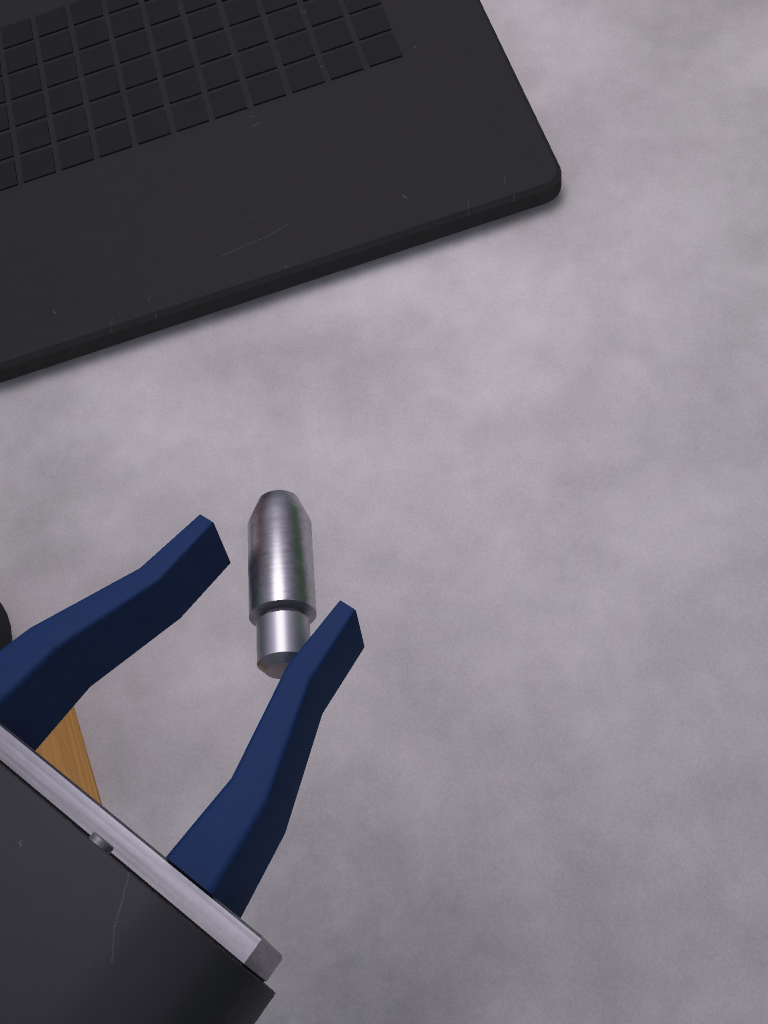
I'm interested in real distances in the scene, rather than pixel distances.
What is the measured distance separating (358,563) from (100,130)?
0.841 feet

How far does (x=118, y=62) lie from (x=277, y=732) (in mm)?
401

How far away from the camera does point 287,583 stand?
0.221 meters

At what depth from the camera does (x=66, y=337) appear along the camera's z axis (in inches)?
16.22

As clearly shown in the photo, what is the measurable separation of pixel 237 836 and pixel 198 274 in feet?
0.942

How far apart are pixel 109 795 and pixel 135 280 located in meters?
0.216

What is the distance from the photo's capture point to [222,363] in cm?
40.9

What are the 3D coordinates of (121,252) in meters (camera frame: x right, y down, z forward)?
(-0.116, -0.115, 0.426)

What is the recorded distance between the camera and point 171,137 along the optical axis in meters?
0.450

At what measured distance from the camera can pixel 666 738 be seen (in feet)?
1.051

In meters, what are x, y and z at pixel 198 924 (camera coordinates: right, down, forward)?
(-0.034, 0.076, 0.178)

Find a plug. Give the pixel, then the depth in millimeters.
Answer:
(280, 579), 221 millimeters

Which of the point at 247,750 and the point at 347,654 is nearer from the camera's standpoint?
the point at 247,750

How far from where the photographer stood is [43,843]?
0.570 feet

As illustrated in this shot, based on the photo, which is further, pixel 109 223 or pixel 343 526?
pixel 109 223

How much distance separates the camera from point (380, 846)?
0.321m

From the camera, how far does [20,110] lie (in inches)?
18.57
